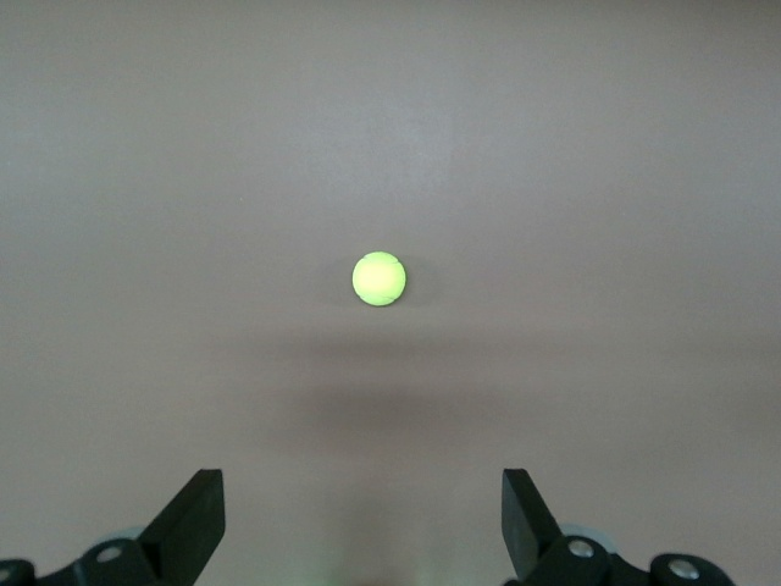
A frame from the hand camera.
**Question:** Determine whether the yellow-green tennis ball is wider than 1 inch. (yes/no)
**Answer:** Yes.

